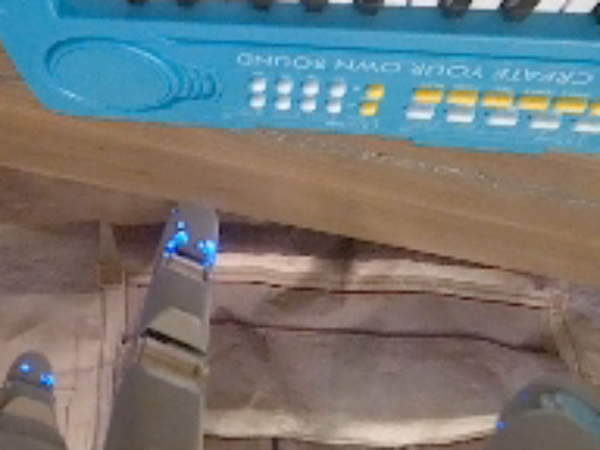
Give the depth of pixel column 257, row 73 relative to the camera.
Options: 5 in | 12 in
12 in
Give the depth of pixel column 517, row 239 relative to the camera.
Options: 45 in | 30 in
30 in
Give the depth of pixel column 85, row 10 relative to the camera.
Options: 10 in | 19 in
10 in
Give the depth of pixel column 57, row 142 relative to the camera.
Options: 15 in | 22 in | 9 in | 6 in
22 in
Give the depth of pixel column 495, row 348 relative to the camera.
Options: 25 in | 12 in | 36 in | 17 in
36 in
